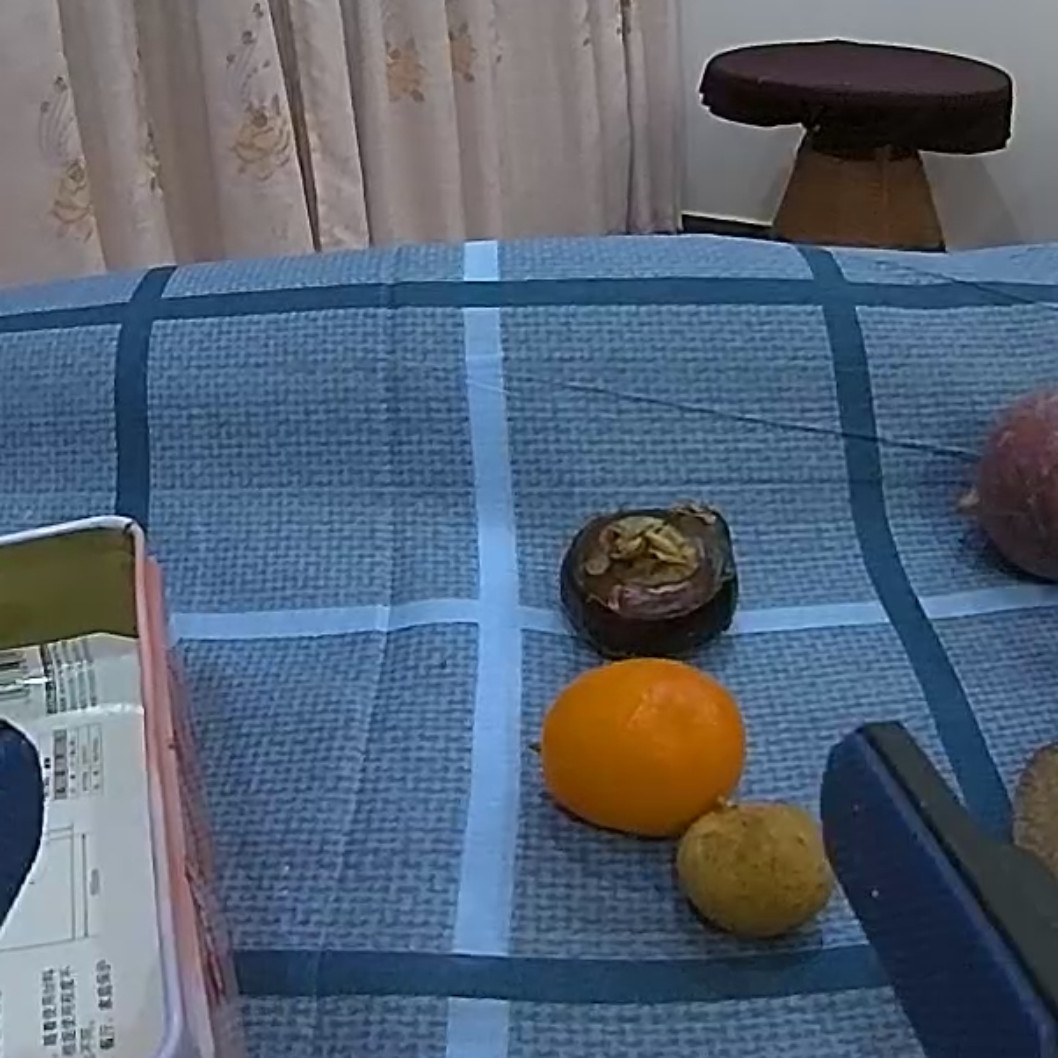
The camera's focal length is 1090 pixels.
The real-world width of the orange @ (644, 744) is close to 39 millimeters.
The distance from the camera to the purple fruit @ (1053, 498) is 234 millimeters.
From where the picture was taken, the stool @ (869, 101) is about 1735 millimeters away.
